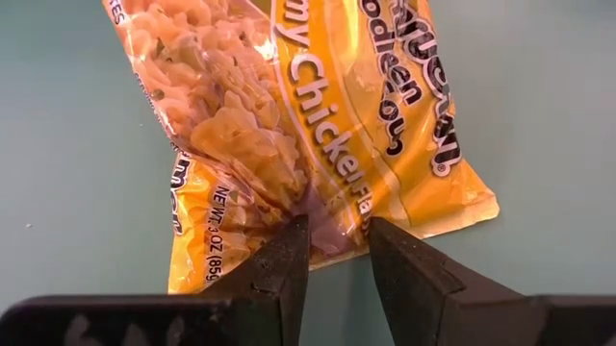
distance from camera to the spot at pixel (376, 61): 0.090 meters.
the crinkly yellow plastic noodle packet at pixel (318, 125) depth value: 0.090 meters.
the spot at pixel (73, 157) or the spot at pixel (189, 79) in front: The spot at pixel (189, 79).
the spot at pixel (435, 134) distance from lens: 0.097 meters.
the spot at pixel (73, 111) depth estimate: 0.110 meters.
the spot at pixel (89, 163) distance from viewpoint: 0.102 meters.
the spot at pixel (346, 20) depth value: 0.087 meters.
